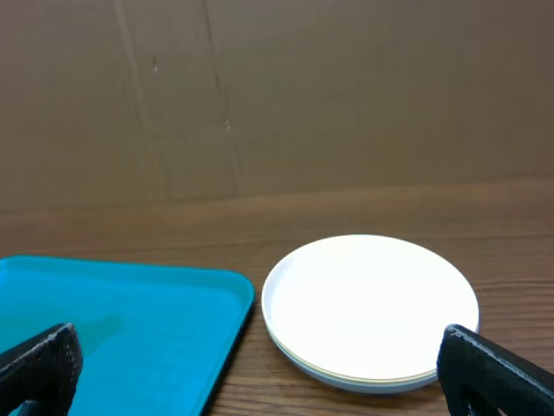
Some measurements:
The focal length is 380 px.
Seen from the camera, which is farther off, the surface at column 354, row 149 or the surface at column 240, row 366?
Looks like the surface at column 354, row 149.
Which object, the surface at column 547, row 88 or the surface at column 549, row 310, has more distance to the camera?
The farther one is the surface at column 547, row 88.
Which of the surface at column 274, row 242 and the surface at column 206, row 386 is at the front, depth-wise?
It looks like the surface at column 206, row 386 is nearer.
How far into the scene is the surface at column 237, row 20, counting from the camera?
It's roughly 53.8 centimetres from the lens.
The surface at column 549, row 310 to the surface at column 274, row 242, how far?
Looks like 29.2 centimetres.
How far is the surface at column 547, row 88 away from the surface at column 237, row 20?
Somewhere around 44.0 centimetres.
